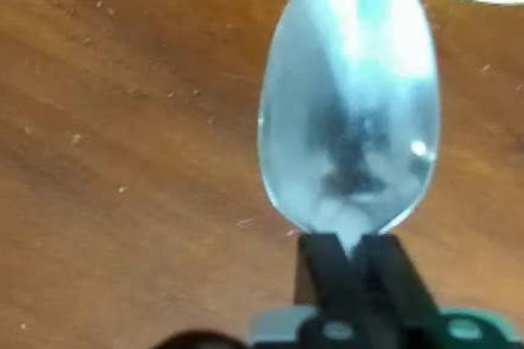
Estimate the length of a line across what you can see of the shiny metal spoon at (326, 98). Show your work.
Actual span ≈ 3.3 cm
Endpoints: (261, 94), (438, 105)
Span in pixels = √((438 - 261)² + (105 - 94)²) = 177 px
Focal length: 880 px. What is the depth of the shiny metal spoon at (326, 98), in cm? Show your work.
Distance from the camera = focal length · actual span / span in pixels = 880 · 3.3 / 177 = 16.4 cm
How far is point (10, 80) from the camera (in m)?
0.338
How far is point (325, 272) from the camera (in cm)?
15.1
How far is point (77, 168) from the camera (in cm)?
34.8
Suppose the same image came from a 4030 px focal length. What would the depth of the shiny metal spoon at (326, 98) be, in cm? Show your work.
Distance from the camera = focal length · actual span / span in pixels = 4030 · 3.3 / 177 = 75.1 cm
